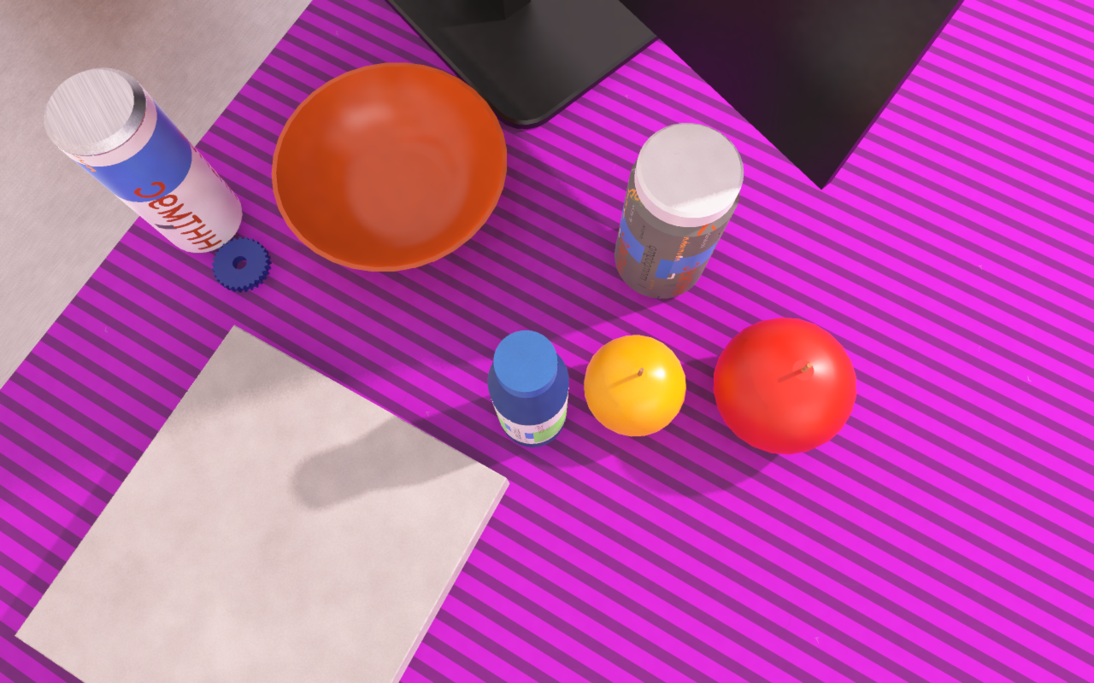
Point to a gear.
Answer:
[245,274]

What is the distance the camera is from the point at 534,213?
0.510 meters

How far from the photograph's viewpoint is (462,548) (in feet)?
1.358

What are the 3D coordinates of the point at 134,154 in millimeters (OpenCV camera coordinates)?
(-219, -100, 391)

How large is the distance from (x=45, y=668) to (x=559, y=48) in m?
0.517

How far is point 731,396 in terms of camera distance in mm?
417

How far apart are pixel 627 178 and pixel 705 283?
9.4 cm

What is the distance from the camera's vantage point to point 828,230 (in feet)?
1.657

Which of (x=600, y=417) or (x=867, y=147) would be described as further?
(x=867, y=147)

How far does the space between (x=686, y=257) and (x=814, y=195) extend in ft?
0.497

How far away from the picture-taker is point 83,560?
41.4cm

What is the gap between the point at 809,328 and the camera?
16.44 inches

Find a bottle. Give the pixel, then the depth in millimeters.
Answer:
[529, 388], 341 millimeters

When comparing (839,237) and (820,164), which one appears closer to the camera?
(820,164)

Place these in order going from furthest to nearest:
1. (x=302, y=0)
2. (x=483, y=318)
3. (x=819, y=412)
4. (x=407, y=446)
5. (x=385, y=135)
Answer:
(x=302, y=0) → (x=385, y=135) → (x=483, y=318) → (x=407, y=446) → (x=819, y=412)

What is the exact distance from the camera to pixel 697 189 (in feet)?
1.242

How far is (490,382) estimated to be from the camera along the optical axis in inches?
14.84

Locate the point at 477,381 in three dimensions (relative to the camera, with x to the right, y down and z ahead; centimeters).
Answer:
(-4.5, 2.6, 47.6)

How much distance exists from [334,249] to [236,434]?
0.130m
